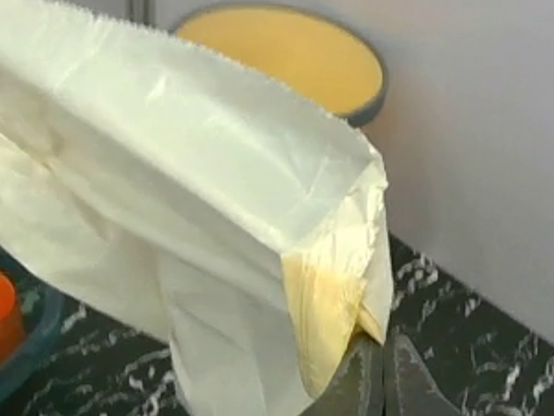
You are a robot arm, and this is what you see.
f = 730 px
Prompt: Range to the trash bin @ <289, 56>, in centimeters?
Response: roughly 88.4 cm

Prompt: Which is farther out, the point at <132, 4> or the point at <67, 250>?
Response: the point at <132, 4>

Prompt: How far from the camera would you say the point at <458, 196> is, in centimeters?
Response: roughly 87.1 cm

Prompt: Along the viewing direction, how far away is the point at <30, 350>, in centimeters?
Response: roughly 68.5 cm

Prompt: How long would a straight line from the trash bin @ <289, 56> to the point at <458, 196> be, in centimeters?
Response: roughly 26.5 cm

